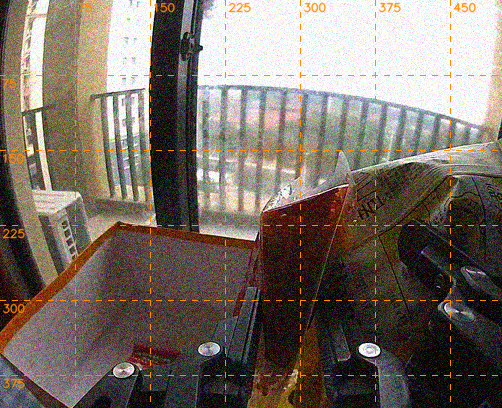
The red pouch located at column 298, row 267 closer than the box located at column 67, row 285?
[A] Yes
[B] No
A
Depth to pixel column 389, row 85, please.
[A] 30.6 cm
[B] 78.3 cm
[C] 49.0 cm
C
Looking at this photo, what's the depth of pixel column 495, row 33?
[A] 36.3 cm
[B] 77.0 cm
A
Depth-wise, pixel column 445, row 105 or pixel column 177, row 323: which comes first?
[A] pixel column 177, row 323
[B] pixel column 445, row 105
A
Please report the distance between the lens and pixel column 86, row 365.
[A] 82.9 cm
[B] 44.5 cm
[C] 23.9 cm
C
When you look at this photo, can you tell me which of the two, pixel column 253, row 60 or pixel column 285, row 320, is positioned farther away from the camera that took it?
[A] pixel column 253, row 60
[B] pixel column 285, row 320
A
